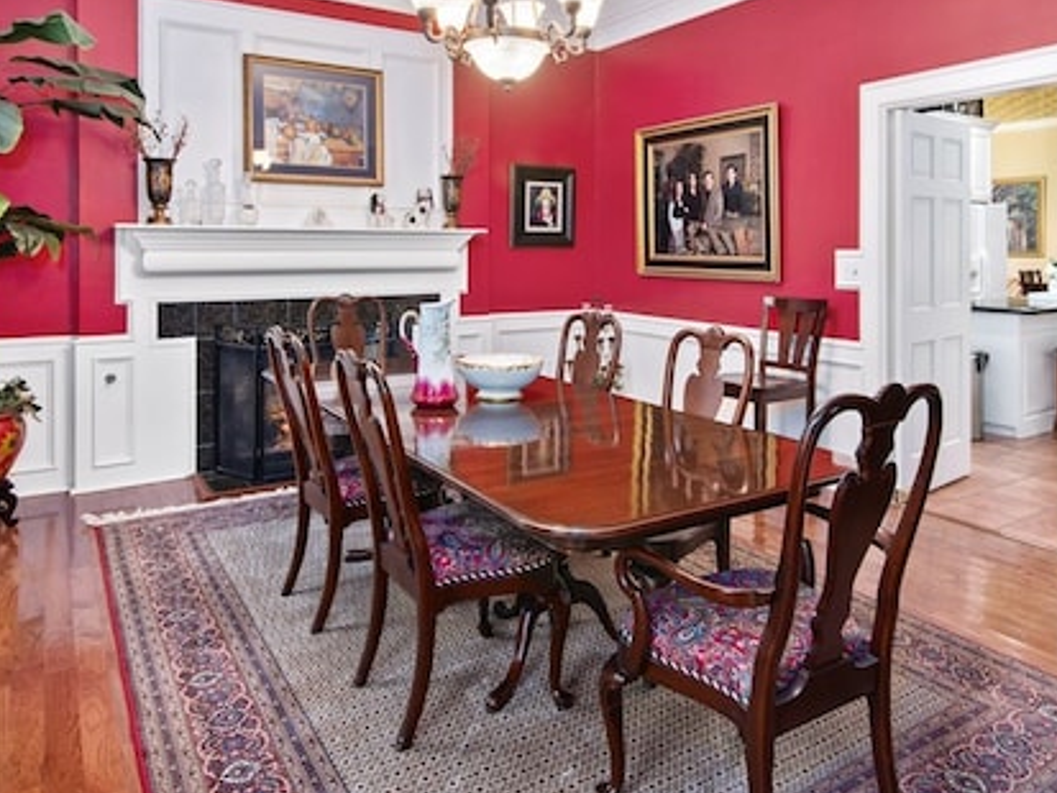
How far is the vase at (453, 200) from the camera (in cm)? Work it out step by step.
Opposite edges: (452, 173), (452, 227)
Real span ≈ 33.3 cm
Span in the image = 227 − 173 = 54 px
Focal length ≈ 890 px
Distance = focal length × real span / span in the image = 890 × 33.3 / 54 = 548.8 cm
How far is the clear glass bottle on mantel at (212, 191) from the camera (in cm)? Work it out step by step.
Opposite edges: (214, 157), (213, 225)
Real span ≈ 36.0 cm
Span in the image = √((214 − 213)² + (225 − 157)²) = 68 px
Distance = focal length × real span / span in the image = 890 × 36.0 / 68 = 471.2 cm
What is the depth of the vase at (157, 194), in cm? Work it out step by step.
Opposite edges: (159, 157), (159, 224)
Real span ≈ 33.6 cm
Span in the image = 224 − 157 = 67 px
Distance = focal length × real span / span in the image = 890 × 33.6 / 67 = 446.3 cm
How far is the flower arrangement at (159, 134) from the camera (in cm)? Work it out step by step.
Opposite edges: (134, 136), (190, 136)
Real span ≈ 29.2 cm
Span in the image = 190 − 134 = 56 px
Distance = focal length × real span / span in the image = 890 × 29.2 / 56 = 464.1 cm
